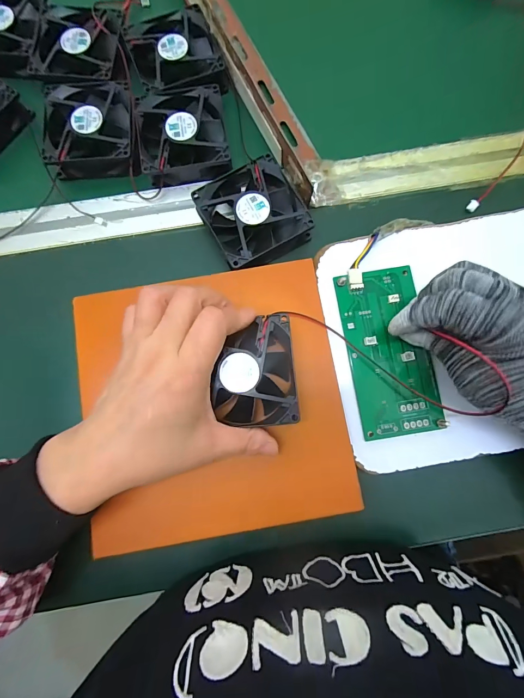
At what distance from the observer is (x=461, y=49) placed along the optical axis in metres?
0.397

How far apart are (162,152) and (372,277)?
0.216 meters

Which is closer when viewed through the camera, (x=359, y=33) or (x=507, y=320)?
(x=507, y=320)

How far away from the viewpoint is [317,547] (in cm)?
24.0

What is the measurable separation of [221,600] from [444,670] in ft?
0.399

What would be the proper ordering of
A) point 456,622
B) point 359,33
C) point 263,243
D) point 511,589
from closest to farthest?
point 456,622 < point 263,243 < point 359,33 < point 511,589

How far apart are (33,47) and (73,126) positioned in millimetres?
98

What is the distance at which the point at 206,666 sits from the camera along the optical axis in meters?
0.169

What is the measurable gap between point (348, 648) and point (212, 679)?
71mm

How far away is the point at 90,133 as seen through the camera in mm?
296

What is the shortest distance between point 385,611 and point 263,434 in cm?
12.1

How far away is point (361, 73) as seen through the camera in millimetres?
484

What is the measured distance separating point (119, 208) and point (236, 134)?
135mm

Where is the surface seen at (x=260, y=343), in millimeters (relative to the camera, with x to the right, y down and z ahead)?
(-1, -4, 239)

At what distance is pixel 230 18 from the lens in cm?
33.4

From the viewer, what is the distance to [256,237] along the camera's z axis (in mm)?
290

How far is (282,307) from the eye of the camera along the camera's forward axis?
0.259m

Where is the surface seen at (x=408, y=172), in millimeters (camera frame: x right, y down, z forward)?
(139, -167, 310)

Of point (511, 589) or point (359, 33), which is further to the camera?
point (511, 589)

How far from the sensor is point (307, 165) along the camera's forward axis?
304mm

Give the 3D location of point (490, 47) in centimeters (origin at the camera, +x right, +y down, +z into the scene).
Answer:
(26.3, -34.7, 37.5)

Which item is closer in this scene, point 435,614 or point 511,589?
point 435,614

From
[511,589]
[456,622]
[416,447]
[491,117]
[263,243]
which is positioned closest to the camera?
[456,622]
